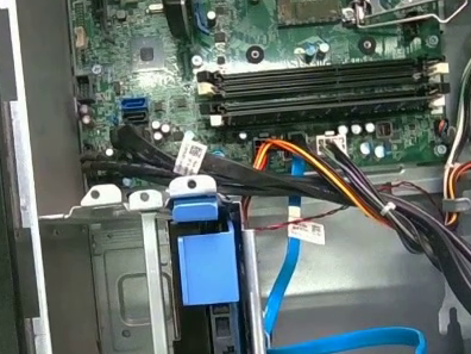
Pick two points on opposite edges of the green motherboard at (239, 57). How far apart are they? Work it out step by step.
True span ≈ 24.3 cm
Endpoints: (74, 57), (440, 57)
Span in pixels = 440 - 74 = 366 px
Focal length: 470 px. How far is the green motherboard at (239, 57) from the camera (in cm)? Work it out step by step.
Distance from the camera = focal length × true span / span in pixels = 470 × 24.3 / 366 = 31.2 cm
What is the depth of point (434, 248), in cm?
25.0
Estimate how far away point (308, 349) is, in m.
0.224
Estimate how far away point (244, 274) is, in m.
0.189
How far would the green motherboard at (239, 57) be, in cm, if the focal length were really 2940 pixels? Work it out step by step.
Distance from the camera = focal length × true span / span in pixels = 2940 × 24.3 / 366 = 195.2 cm
